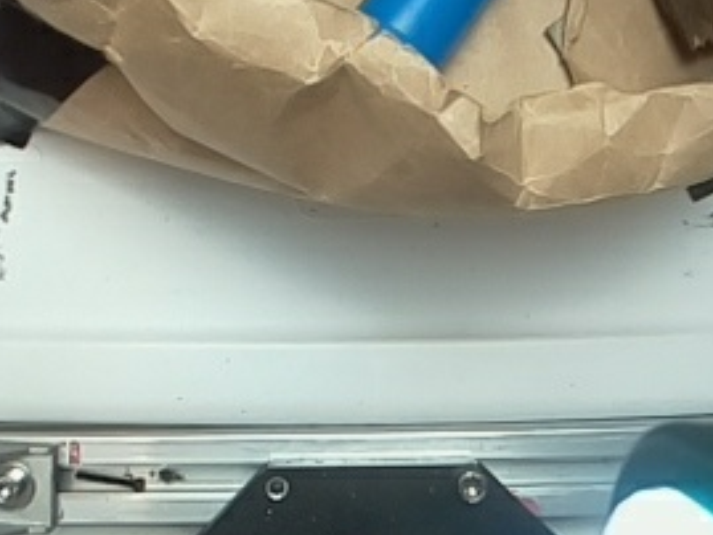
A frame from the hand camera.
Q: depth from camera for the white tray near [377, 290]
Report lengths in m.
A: about 0.288 metres
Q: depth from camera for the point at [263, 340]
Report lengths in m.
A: about 0.285 metres
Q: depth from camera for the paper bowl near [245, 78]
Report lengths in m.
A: about 0.187 metres
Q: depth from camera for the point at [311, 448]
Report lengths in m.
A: about 0.288 metres
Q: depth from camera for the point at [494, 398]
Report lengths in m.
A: about 0.291 metres
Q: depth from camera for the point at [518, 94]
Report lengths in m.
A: about 0.289 metres
